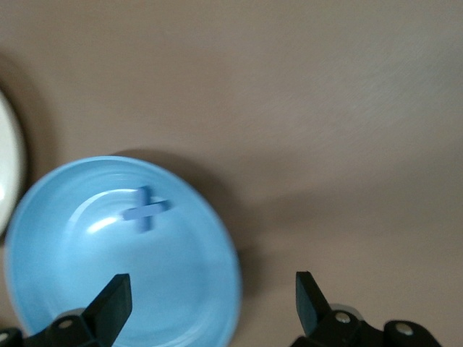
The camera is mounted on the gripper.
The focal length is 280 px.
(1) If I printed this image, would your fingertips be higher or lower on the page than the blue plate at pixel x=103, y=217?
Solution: Lower.
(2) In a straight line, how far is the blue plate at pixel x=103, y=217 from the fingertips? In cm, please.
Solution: 13 cm.
